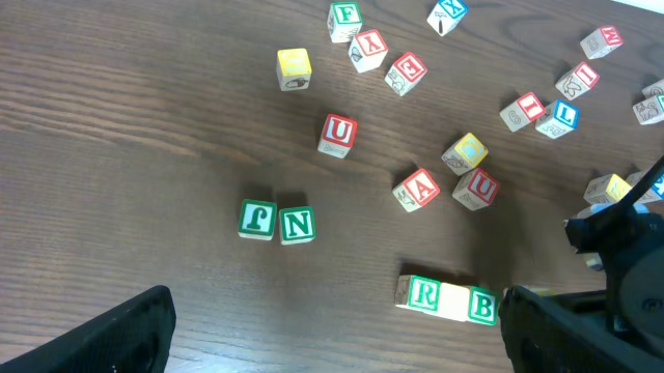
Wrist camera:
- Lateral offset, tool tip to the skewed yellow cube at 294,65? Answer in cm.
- 4.1 cm to the left
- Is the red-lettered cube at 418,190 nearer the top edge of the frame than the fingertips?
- Yes
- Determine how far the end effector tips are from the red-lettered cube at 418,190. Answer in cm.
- 25.3 cm
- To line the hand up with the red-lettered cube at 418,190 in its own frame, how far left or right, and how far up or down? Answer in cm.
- 8.3 cm to the right / 7.7 cm down
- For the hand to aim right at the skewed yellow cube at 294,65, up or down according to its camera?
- Up
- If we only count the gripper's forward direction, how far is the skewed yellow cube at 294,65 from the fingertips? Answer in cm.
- 29.0 cm
